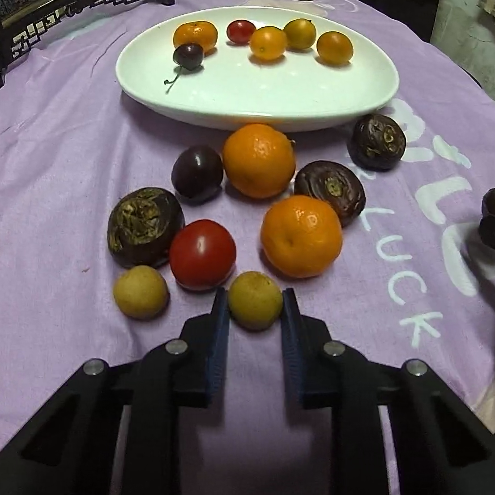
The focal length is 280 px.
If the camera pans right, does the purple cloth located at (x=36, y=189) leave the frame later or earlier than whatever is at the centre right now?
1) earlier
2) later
1) earlier
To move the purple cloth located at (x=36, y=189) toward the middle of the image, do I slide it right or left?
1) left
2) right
2) right
